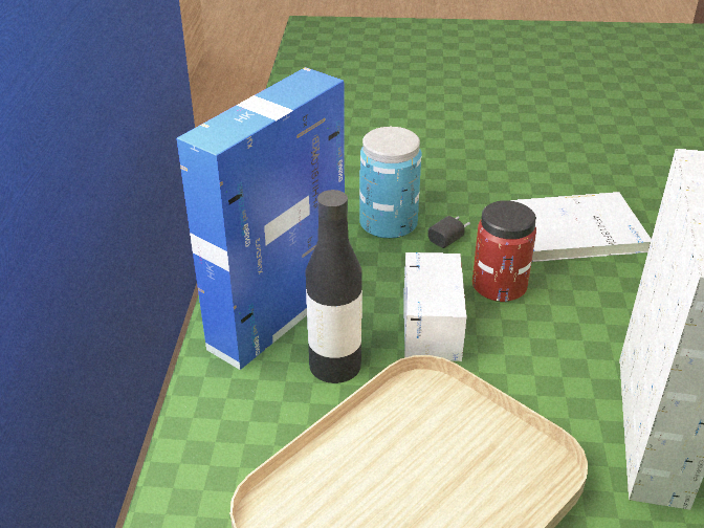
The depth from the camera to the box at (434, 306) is 978 mm.
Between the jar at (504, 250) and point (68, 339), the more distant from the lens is point (68, 339).
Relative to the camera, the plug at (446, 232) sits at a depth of 1166 mm.
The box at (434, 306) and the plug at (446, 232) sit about 211 mm from each other.
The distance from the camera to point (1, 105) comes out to 1041 mm.
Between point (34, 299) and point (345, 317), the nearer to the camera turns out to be point (345, 317).
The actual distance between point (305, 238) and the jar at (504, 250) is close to 238 mm.
